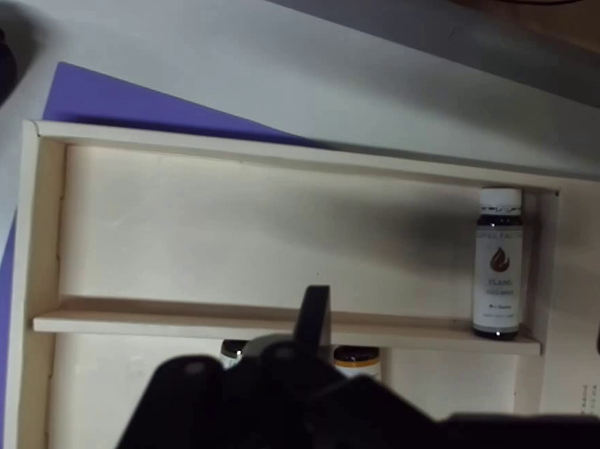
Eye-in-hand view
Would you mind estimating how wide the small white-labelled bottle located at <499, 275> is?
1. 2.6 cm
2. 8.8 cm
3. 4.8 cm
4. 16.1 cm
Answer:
1.
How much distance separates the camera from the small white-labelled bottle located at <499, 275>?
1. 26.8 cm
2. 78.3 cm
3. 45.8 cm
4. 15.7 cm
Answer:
1.
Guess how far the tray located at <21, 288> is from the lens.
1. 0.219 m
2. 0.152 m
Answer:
1.
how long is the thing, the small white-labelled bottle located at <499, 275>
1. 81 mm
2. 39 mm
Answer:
1.
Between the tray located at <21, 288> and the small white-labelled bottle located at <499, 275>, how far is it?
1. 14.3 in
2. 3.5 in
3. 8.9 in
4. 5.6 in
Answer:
3.
